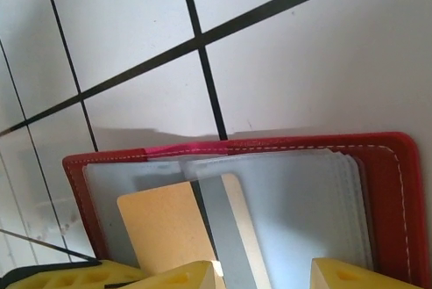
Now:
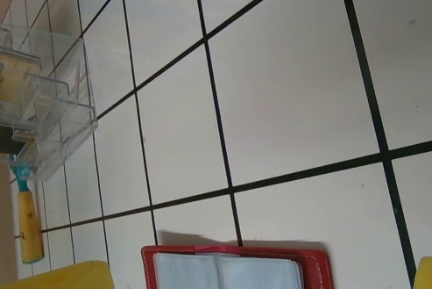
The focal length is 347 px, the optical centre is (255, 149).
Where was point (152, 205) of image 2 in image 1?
[81, 92]
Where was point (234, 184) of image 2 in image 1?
[203, 27]
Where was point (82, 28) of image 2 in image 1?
out of view
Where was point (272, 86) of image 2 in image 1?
out of view
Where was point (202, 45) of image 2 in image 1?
out of view
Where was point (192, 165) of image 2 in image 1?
[129, 11]
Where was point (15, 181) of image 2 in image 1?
out of view
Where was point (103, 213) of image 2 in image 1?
[26, 117]
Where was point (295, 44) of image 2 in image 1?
out of view
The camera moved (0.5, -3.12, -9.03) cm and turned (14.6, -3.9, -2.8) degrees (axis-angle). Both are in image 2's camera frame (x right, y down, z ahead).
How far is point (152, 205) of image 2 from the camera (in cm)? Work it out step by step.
Match in image 1: (81, 92)
Lens distortion: small
Corrected for the turn = (81, 92) rotated by (-14.6, 3.9, 2.8) degrees = (112, 174)
Shift in x = 112 - 152 = -40 px
Pixels from centre = 112 - 255 = -143 px
Depth = (focal length × move right - pixels from centre × move ahead) / shift = (347 × 0.5 - (-143) × (-9.03)) / (-40) = (173.5 - 1291.29) / (-40) = -1117.79 / (-40) = 27.9 cm
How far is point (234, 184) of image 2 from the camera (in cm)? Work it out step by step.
Match in image 1: (203, 27)
Lens distortion: small
Corrected for the turn = (203, 27) rotated by (-14.6, 3.9, 2.8) degrees = (233, 119)
Shift in y = 119 - 184 = -65 px
Pixels from centre = 119 - 149 = -30 px
Depth = (focal length × move down - pixels from centre × move ahead) / shift = (347 × (-3.12) - (-30) × (-9.03)) / (-65) = (-1082.64 - 270.9) / (-65) = -1353.54 / (-65) = 20.8 cm
